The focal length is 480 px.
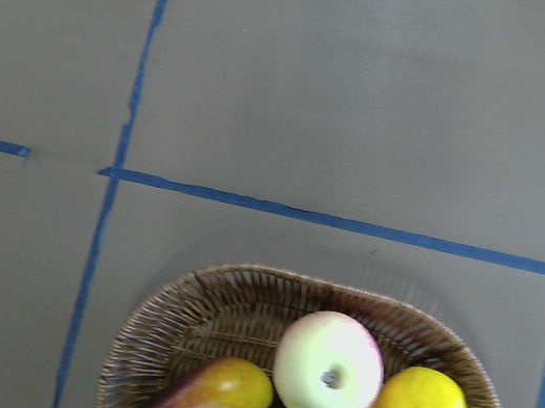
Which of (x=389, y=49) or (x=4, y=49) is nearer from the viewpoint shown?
(x=389, y=49)

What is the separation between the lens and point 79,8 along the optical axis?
0.46 meters

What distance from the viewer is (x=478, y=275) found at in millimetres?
394

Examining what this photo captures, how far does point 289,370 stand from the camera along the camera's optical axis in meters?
0.33

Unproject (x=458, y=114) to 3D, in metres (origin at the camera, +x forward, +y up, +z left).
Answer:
(0.407, 0.076, -0.157)

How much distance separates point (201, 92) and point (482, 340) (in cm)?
32.0

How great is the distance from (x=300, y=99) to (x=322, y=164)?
0.06m

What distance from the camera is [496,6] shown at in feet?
1.35

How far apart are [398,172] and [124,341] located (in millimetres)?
264

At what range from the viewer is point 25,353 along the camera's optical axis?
1.434ft

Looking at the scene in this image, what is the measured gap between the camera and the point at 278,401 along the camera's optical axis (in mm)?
376

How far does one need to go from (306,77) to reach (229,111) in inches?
2.94

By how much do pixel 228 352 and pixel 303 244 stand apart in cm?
11.1

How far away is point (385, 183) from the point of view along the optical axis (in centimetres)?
41.0

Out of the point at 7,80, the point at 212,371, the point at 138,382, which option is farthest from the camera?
the point at 7,80

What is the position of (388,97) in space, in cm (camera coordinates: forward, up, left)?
(41.5, 9.3, -10.0)

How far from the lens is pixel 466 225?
399mm

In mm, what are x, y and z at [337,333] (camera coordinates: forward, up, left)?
(334, -91, -45)

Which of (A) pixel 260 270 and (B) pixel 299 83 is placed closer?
(A) pixel 260 270

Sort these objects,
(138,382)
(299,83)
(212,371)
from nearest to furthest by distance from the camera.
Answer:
(212,371), (138,382), (299,83)

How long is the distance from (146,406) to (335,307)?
16.2cm

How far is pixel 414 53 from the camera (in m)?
0.42
